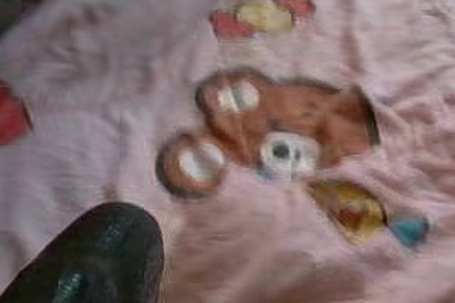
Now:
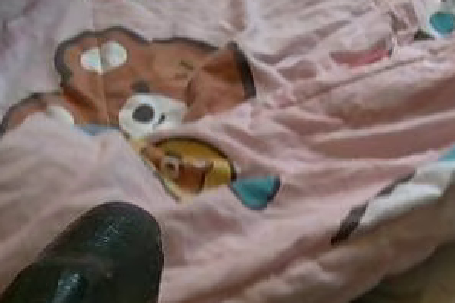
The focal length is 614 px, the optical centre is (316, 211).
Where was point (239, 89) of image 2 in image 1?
[364, 129]
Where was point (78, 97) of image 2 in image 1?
[223, 135]
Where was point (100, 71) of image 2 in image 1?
[237, 109]
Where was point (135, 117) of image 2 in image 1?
[275, 154]
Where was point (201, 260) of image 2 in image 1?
[378, 294]
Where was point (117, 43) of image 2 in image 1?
[248, 83]
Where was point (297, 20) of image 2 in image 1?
[407, 63]
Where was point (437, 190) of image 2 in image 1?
out of view
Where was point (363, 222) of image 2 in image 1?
out of view
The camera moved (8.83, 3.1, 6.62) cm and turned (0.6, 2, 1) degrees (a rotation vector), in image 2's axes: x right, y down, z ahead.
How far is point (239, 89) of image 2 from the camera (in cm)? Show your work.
In image 1: (364, 129)
Lens distortion: small
Without the rotation = (364, 129) rotated by (-0.6, -2, -1) degrees = (341, 135)
Parallax in x = 341 - 239 = 102 px
Pixels from centre = 341 - 316 = 25 px
Depth = (focal length * move right - pixels from centre * move ahead) / parallax = (614 * 8.83 - 25 * 6.62) / 102 = (5421.62 - 165.5) / 102 = 5256.12 / 102 = 51.5 cm
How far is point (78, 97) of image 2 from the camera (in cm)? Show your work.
In image 1: (223, 135)
Lens distortion: small
Without the rotation = (223, 135) rotated by (-0.6, -2, -1) degrees = (200, 143)
Parallax in x = 200 - 78 = 122 px
Pixels from centre = 200 - 316 = -116 px
Depth = (focal length * move right - pixels from centre * move ahead) / parallax = (614 * 8.83 - (-116) * 6.62) / 122 = (5421.62 - (-767.92)) / 122 = 6189.54 / 122 = 50.7 cm
